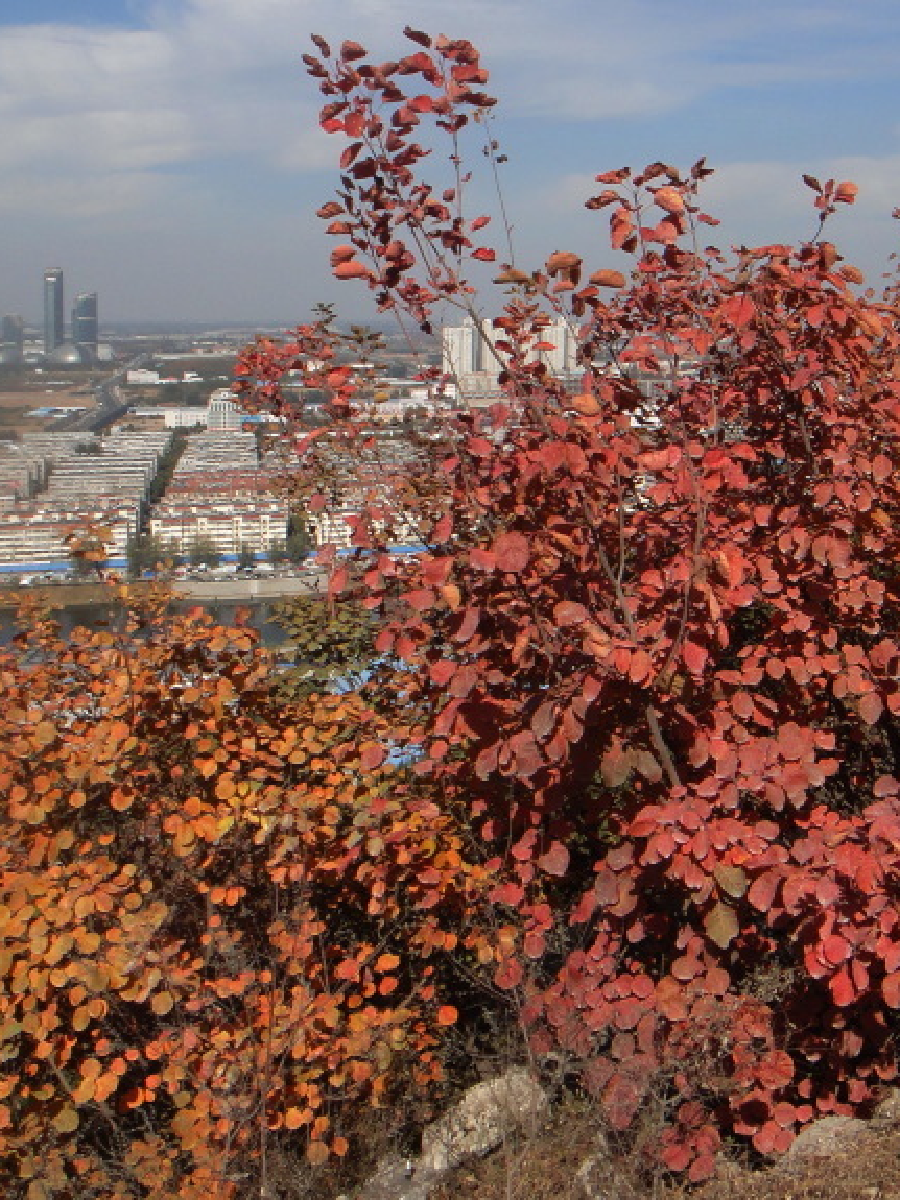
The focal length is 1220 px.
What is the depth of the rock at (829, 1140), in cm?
367.6
